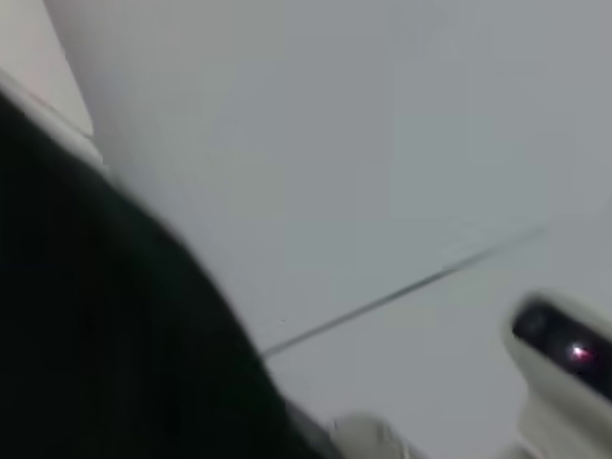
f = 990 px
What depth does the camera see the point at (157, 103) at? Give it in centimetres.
72.5 centimetres.
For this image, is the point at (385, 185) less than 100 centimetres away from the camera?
Yep.
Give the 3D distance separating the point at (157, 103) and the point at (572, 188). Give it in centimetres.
29.7 centimetres.
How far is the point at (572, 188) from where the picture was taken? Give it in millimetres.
666 millimetres.
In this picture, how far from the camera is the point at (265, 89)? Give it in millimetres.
710 millimetres.
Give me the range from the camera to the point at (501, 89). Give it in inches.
26.8 inches.
